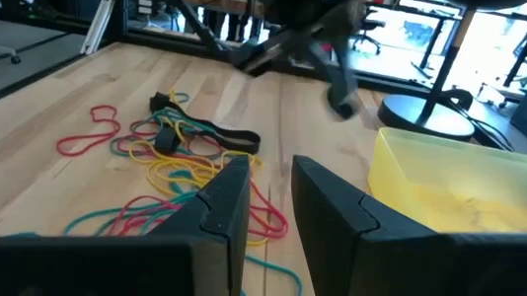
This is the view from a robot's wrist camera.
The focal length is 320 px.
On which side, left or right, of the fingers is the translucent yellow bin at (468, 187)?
Right
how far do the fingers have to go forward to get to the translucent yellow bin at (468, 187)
Approximately 247 millimetres
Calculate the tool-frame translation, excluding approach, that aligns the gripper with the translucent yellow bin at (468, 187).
267 millimetres to the right / 168 millimetres down
